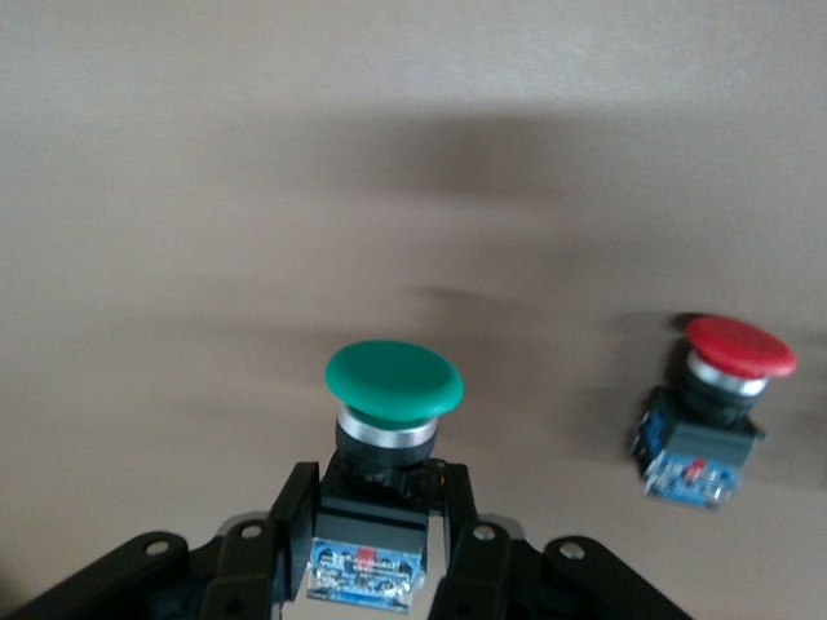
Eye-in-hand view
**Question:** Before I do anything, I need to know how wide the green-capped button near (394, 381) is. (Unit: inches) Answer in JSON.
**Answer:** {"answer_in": 1.5}

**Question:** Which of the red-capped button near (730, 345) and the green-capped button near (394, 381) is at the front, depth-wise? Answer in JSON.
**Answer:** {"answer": "green-capped button"}

